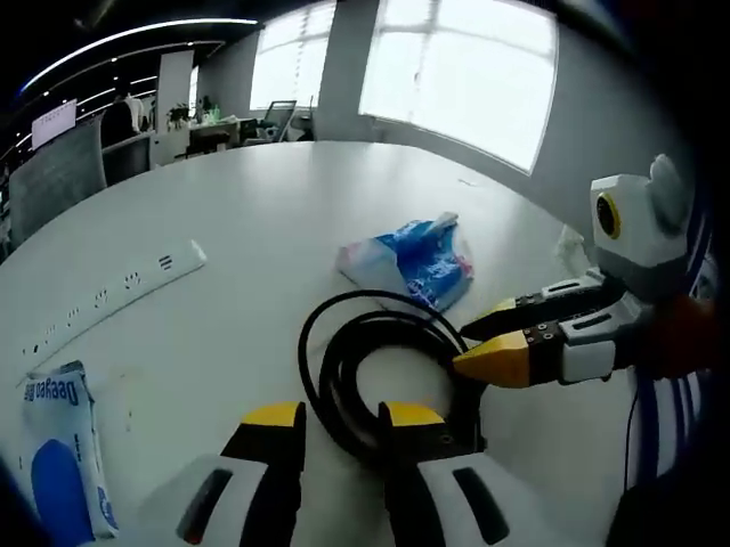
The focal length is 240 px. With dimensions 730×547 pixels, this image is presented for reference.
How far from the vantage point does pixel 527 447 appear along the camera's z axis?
4.40 inches

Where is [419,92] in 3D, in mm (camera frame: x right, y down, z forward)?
(582, -1761, 1574)

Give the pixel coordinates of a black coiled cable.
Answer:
(382, 359)

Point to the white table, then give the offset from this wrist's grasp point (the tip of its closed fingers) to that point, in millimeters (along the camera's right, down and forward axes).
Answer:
(262, 205), offset (-124, -168, 182)

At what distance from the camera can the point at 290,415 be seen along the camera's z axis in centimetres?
8.9

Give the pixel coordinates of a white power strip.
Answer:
(108, 299)

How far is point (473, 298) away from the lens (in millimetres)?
218

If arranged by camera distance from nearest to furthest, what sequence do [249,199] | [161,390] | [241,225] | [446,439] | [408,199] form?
[446,439] < [161,390] < [241,225] < [249,199] < [408,199]

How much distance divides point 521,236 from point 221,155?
2.540ft

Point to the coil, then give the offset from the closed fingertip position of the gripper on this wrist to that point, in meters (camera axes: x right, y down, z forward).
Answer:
(335, 382), offset (-0.009, 0.006, 0.018)

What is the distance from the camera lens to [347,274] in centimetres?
21.7

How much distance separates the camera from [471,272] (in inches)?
9.55

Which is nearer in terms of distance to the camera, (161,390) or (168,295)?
(161,390)

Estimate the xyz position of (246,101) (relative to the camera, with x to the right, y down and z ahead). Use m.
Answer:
(-1.833, -3.233, 2.928)

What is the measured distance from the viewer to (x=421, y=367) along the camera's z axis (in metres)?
0.16

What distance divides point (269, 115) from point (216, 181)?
246.2 centimetres

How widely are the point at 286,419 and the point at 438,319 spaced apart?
0.440ft

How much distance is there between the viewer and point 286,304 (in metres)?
0.18

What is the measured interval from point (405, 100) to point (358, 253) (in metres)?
2.33

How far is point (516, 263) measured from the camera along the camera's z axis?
0.28 metres

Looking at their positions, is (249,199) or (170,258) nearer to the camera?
(170,258)
